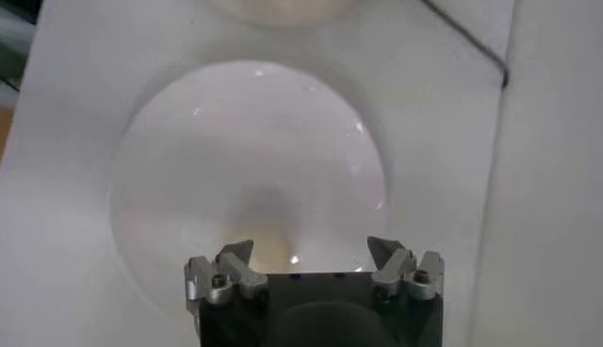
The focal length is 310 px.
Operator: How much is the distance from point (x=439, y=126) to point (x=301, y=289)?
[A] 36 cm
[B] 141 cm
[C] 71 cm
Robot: A
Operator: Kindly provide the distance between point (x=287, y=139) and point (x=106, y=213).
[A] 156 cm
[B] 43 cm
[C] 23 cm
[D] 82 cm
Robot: C
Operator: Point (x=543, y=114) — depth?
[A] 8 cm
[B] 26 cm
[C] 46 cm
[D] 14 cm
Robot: C
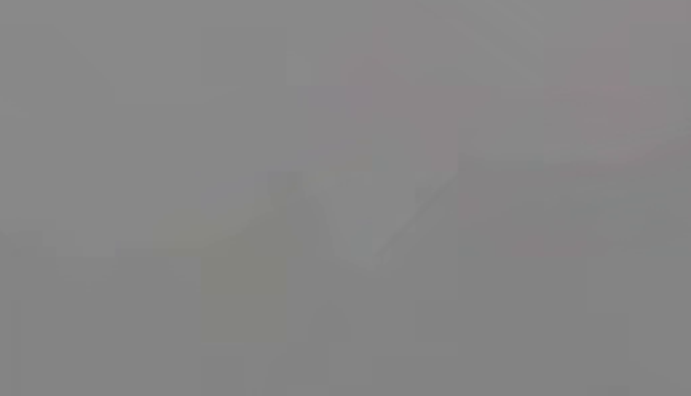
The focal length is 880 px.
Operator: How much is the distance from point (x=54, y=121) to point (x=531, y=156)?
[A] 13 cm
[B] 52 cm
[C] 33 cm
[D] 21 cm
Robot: C
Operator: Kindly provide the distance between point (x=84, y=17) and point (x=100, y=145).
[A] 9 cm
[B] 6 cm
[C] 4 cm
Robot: A
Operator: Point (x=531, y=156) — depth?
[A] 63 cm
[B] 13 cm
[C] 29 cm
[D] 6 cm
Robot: A
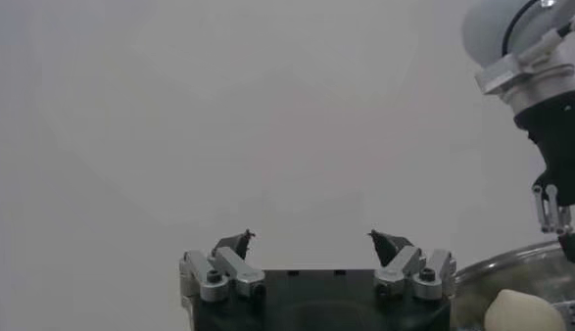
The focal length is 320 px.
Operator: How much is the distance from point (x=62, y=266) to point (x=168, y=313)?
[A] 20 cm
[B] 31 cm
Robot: A
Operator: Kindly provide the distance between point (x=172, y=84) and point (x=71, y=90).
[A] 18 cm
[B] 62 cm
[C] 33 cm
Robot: A
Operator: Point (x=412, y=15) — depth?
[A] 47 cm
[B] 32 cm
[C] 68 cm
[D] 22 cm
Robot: C
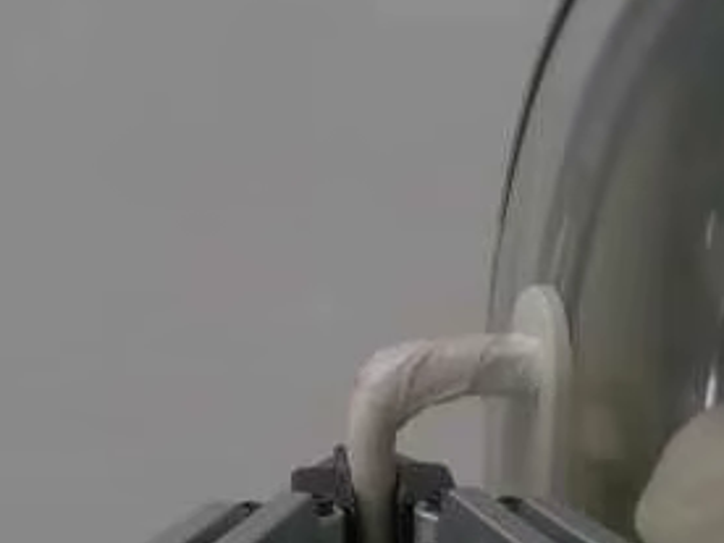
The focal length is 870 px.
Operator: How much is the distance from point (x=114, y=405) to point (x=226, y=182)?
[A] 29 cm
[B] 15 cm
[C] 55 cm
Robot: B
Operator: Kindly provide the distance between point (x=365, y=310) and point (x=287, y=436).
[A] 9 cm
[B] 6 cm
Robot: A
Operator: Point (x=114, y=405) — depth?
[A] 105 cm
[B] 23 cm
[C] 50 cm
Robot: C
